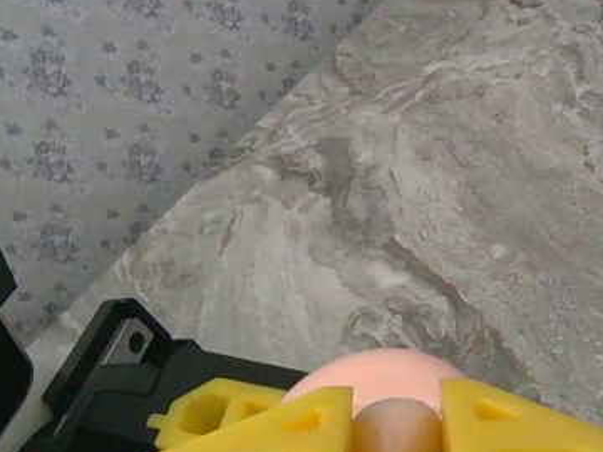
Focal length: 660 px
the point at [525, 432] distance to camera: 7 centimetres.
the point at [582, 272] distance from lens: 36 centimetres.
distance from camera to the point at [104, 82]: 66 centimetres.
3D distance between the point at [27, 255] and the point at [104, 82]: 19 centimetres.
closer to camera (the point at [555, 399] vs the point at [27, 255]): The point at [555, 399].
distance camera to the point at [309, 404]: 9 centimetres.
